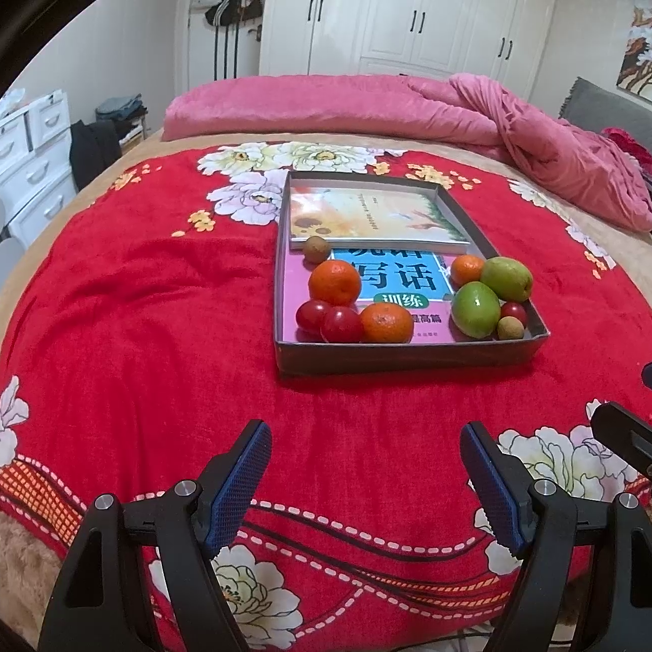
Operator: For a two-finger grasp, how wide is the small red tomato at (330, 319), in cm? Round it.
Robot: about 3 cm
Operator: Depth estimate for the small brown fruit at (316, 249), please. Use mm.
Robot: about 270 mm
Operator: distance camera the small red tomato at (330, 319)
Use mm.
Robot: about 196 mm
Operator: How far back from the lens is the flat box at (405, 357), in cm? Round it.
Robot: about 21 cm
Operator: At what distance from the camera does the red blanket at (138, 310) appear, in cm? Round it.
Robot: about 23 cm
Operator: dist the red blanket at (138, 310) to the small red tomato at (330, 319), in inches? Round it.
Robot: about 8 in
